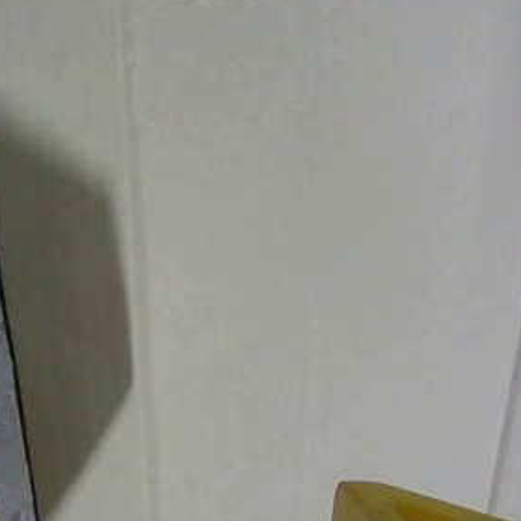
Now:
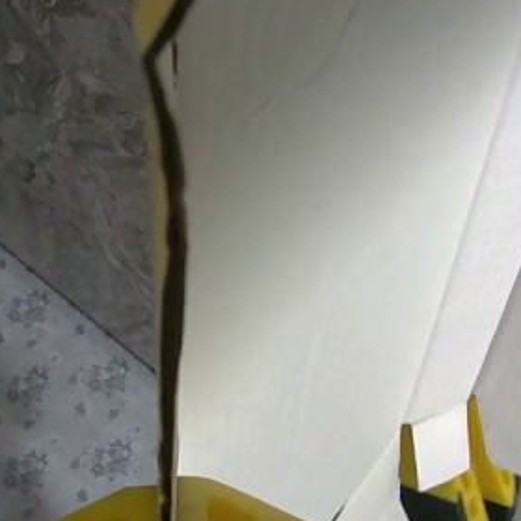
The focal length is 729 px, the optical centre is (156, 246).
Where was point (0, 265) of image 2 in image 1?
out of view
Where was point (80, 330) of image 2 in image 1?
out of view
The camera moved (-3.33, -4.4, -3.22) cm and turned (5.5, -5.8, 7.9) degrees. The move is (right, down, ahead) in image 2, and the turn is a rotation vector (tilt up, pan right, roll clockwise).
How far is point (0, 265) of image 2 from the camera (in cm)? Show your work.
Match in image 1: out of view, so can't triangulate
Depth ≈ 82.1 cm
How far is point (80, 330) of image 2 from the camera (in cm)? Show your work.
Match in image 1: out of view, so can't triangulate
Depth ≈ 80.4 cm
